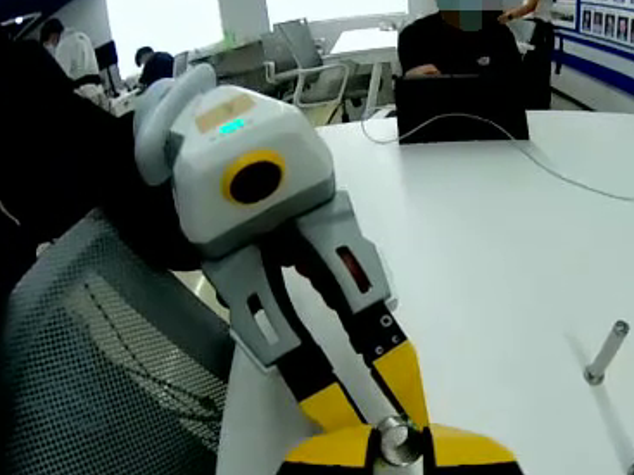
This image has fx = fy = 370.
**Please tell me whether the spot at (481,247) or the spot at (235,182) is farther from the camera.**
spot at (481,247)

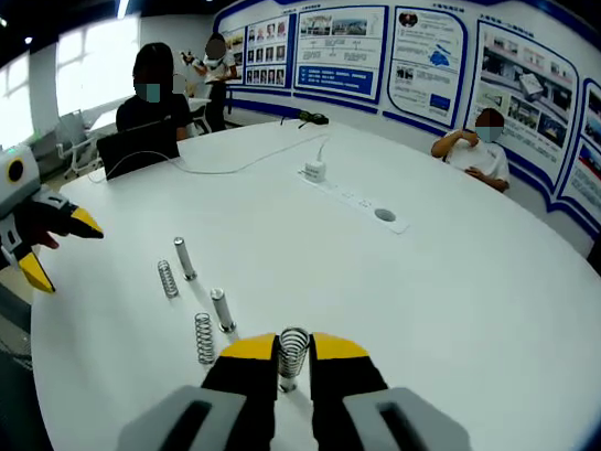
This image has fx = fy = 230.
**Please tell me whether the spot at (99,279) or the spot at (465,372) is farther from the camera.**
spot at (99,279)

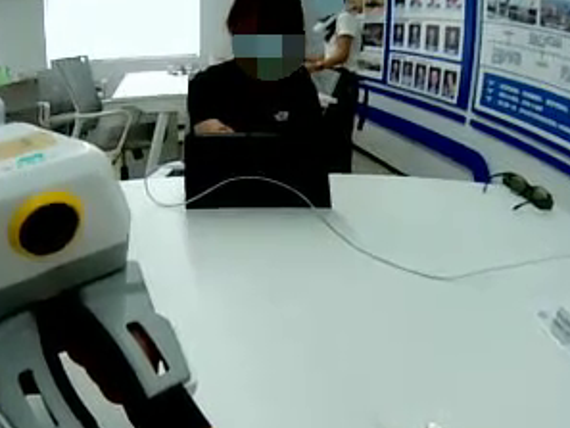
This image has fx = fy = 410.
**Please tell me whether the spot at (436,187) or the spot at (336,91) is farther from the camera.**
spot at (336,91)

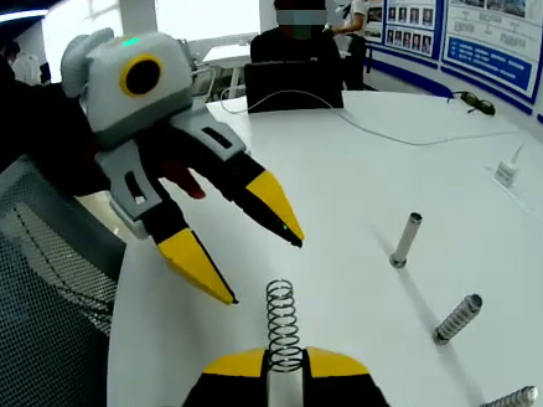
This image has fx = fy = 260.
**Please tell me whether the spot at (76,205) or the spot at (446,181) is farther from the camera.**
spot at (446,181)

